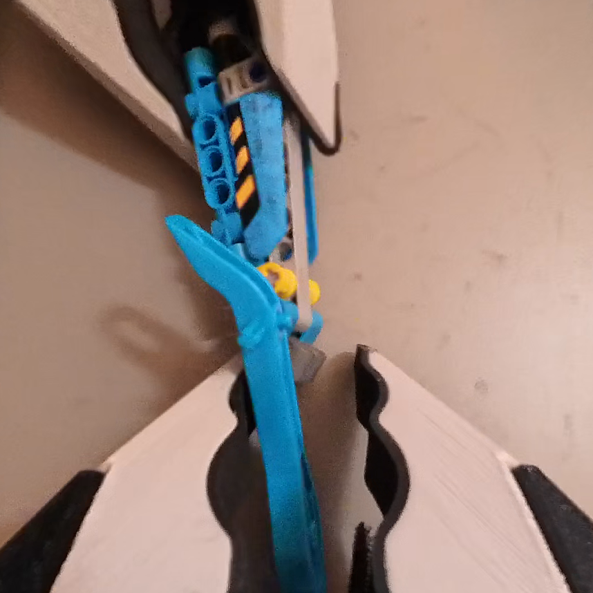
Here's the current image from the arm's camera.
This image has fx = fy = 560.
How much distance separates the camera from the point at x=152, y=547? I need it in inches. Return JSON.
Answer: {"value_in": 2.9}
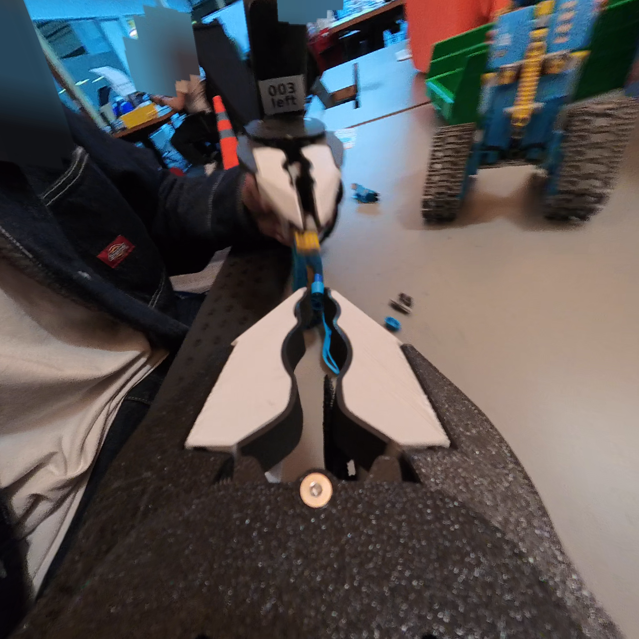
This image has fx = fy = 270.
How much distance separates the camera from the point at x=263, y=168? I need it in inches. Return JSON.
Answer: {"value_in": 8.0}
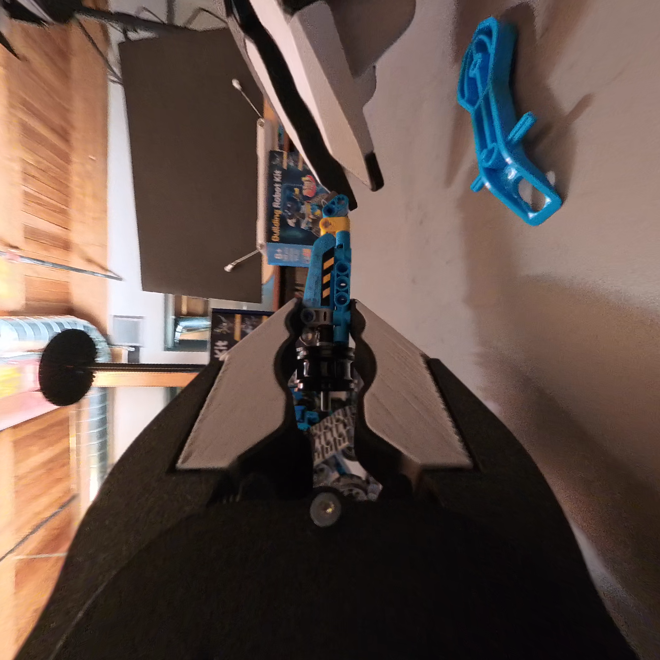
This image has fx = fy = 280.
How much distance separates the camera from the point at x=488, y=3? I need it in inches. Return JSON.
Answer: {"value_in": 4.9}
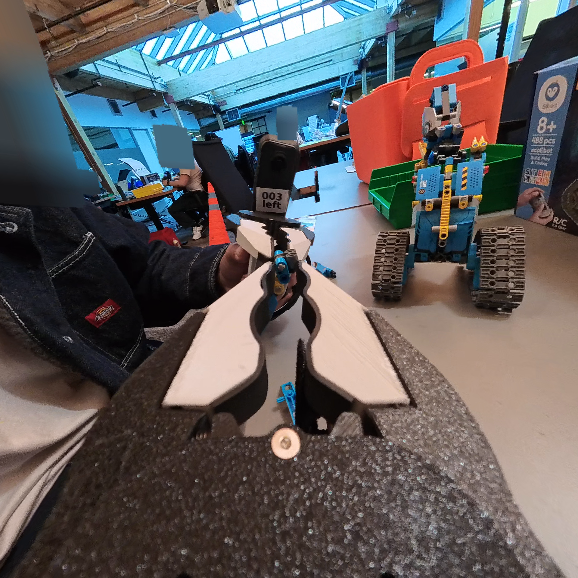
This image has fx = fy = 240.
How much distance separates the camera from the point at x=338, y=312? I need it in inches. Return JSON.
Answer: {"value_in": 3.7}
